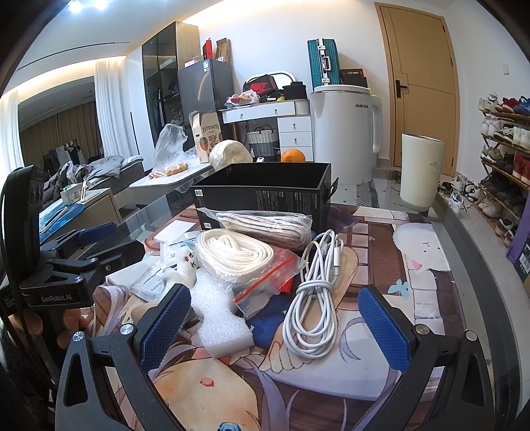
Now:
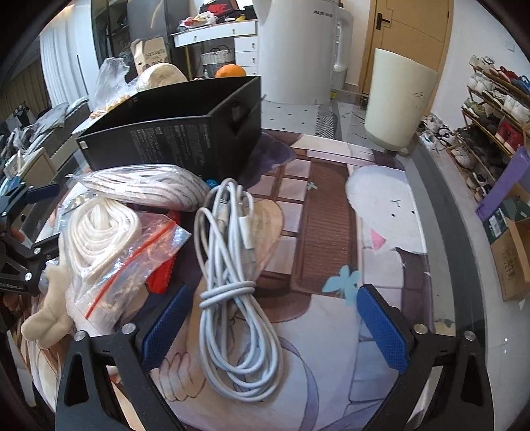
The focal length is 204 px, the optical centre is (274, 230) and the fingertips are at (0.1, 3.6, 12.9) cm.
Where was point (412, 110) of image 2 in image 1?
[431, 177]
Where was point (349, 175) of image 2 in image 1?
[394, 231]
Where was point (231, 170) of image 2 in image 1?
[322, 227]
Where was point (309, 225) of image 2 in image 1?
[374, 259]
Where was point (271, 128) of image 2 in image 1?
[335, 202]
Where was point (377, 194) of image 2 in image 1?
[413, 240]
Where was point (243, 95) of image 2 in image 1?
[326, 178]
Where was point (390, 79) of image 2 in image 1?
[412, 158]
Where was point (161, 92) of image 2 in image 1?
[255, 167]
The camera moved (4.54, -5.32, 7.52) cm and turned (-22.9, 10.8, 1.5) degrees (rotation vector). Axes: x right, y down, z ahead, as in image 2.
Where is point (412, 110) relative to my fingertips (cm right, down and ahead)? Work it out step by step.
In image 1: (431, 177)
Lens distortion: too large to triangulate
Depth by eye ≈ 16.7 cm
Right of the camera ≈ 16.2 cm
Down from the camera ≈ -14.1 cm
Offset = (right, down, depth) − fingertips = (16.2, -14.1, 16.7) − (0.1, 3.6, 12.9) = (16.1, -17.7, 3.8) cm
If I closed now, would that point be between the fingertips? no
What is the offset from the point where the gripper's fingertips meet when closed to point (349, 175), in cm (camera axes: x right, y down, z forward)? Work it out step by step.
In image 1: (394, 231)
Lens distortion: too large to triangulate
Depth by eye ≈ 18.4 cm
Right of the camera ≈ 7.3 cm
Down from the camera ≈ -5.3 cm
Offset = (right, down, depth) − fingertips = (7.3, -5.3, 18.4) − (0.1, 3.6, 12.9) = (7.2, -8.9, 5.5) cm
If I closed now, would that point be between the fingertips? no
